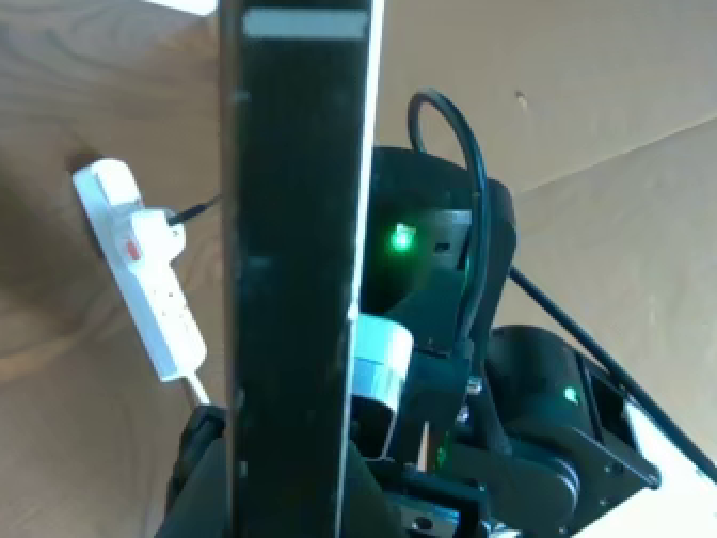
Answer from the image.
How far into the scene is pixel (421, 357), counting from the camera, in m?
0.196 meters
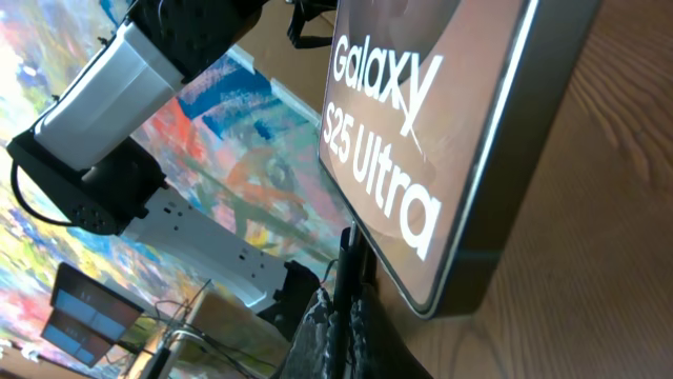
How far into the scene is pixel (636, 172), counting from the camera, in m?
0.337 meters
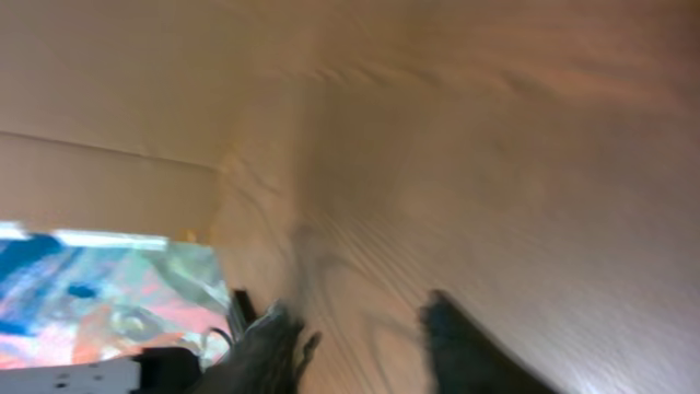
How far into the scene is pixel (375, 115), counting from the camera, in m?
0.366 meters
